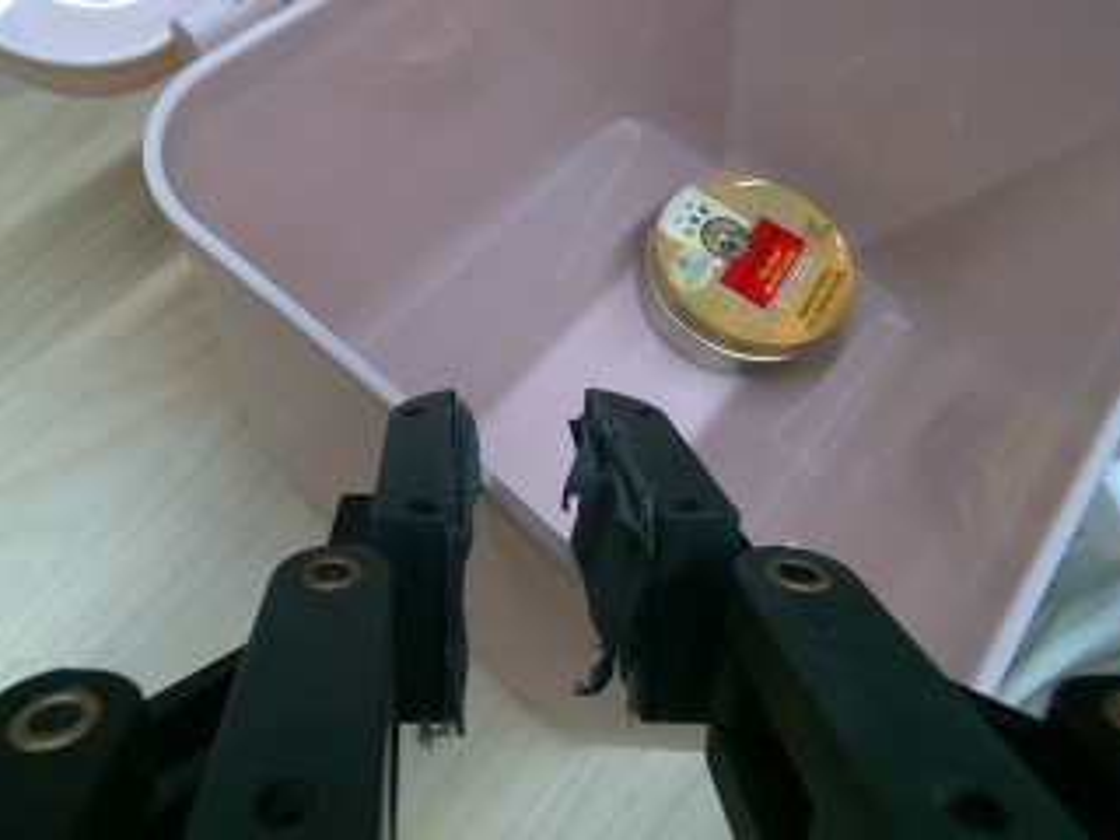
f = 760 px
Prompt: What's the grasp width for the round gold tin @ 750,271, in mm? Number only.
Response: 68

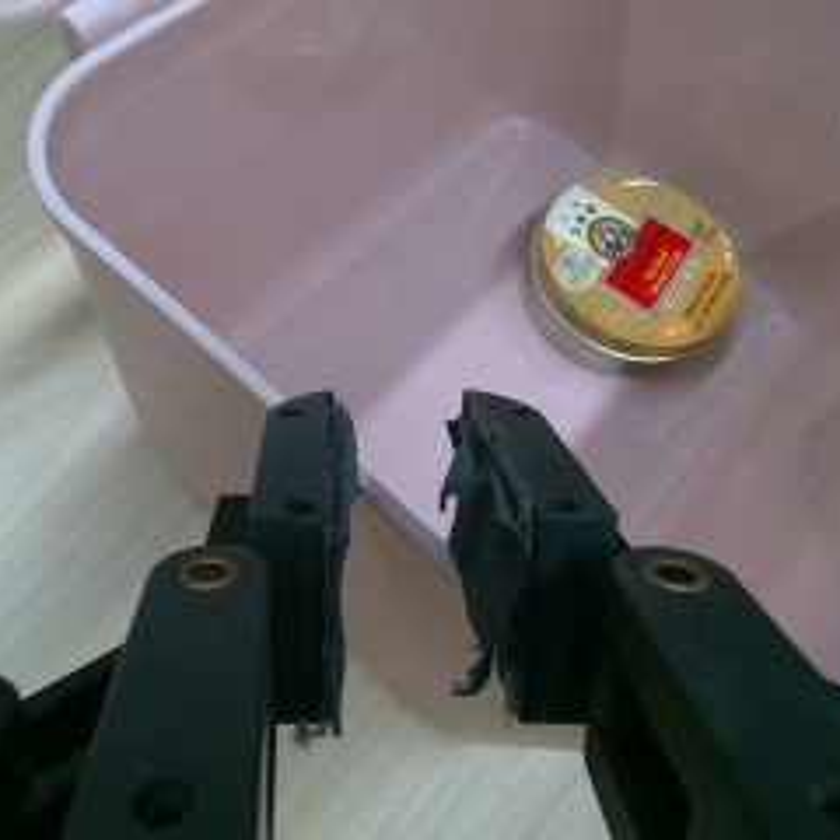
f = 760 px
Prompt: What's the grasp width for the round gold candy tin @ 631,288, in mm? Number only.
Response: 67

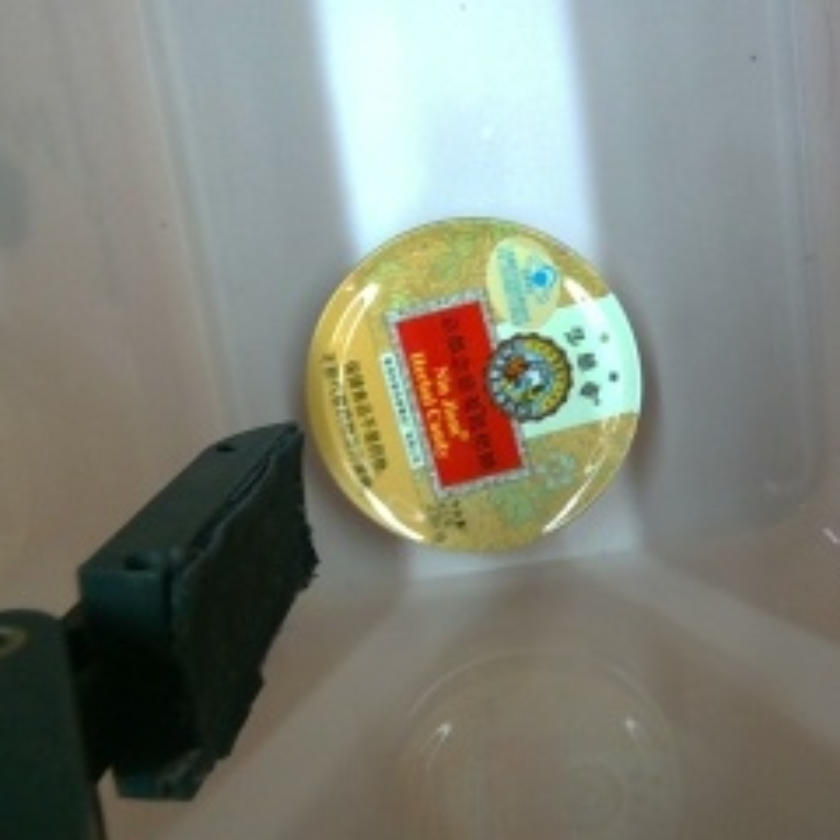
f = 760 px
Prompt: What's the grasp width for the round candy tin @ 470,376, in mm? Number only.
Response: 68

